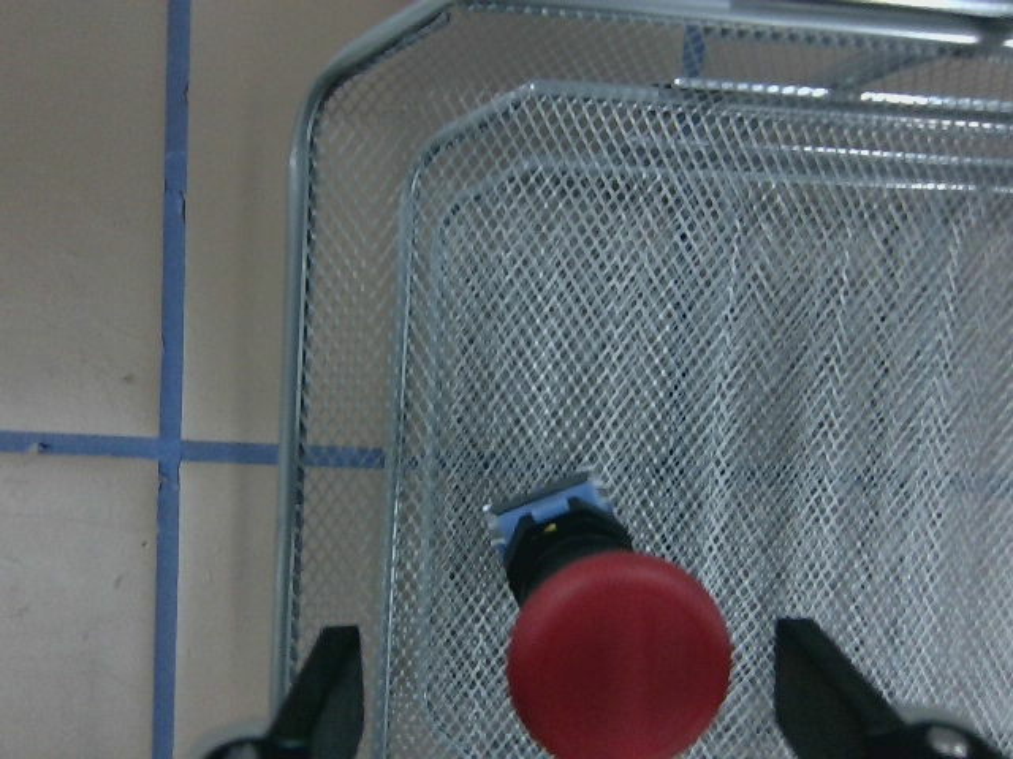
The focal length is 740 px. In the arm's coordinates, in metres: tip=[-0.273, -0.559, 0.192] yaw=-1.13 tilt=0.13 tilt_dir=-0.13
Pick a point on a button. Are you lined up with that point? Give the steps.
Button: at (622, 650)
Going straight down, the gripper lands at: (563, 644)
Gap right in the image ≈ 0.005 m
Gap up in the image ≈ 0.013 m
Image right, in the arm's axes = (cos(yaw), sin(yaw)) = (cos(-1.13), sin(-1.13)) = (0.427, -0.904)
Image up, in the arm's axes = (-sin(yaw), cos(yaw)) = (0.904, 0.427)
Move = gap right × image right + gap up × image up = 0.005 × (0.427, -0.904) + 0.013 × (0.904, 0.427) = (0.014, 0.001) m
New position = tip + move = (-0.273, -0.559) + (0.014, 0.001) = (-0.259, -0.558) m
Distance to move = √(0.014² + 0.001²) = 0.014 m
Lined up (within 0.02 m)? 0.014 < 0.02, so yes
